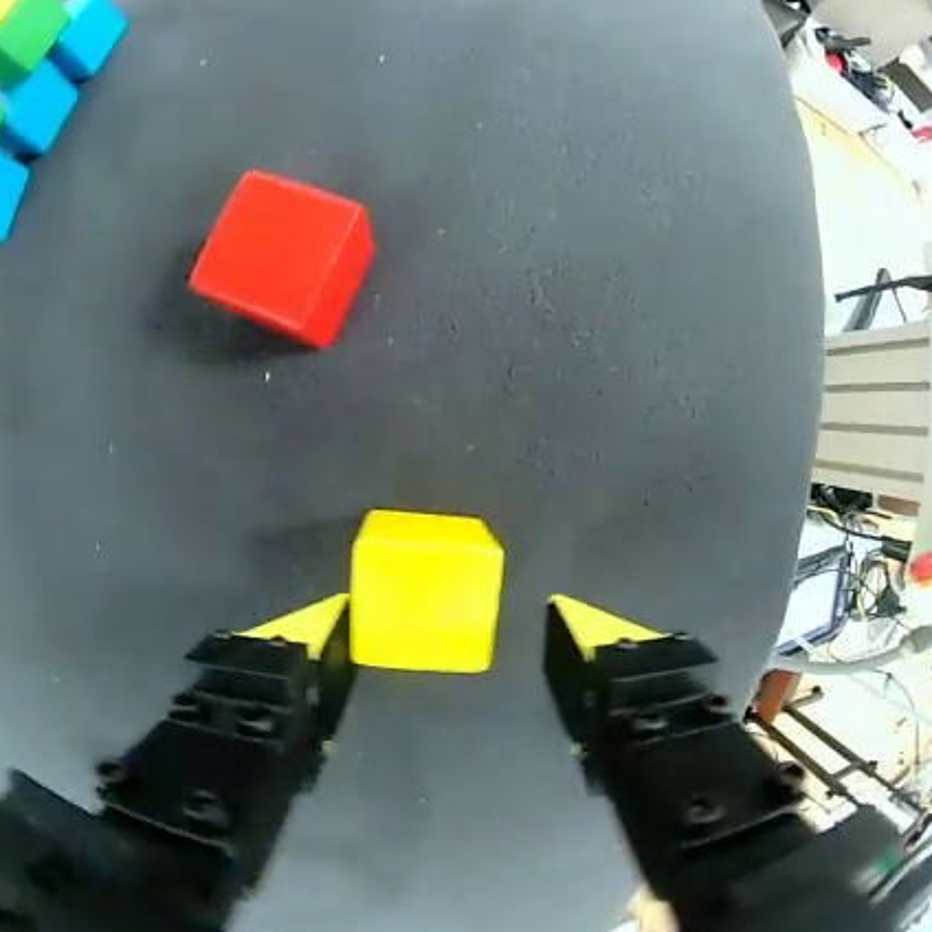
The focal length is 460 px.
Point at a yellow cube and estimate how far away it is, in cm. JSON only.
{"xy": [425, 572], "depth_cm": 9.0}
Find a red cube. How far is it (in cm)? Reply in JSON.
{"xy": [289, 251], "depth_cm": 8.6}
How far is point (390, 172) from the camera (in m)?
0.115
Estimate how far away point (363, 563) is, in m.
0.089
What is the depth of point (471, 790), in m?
0.122
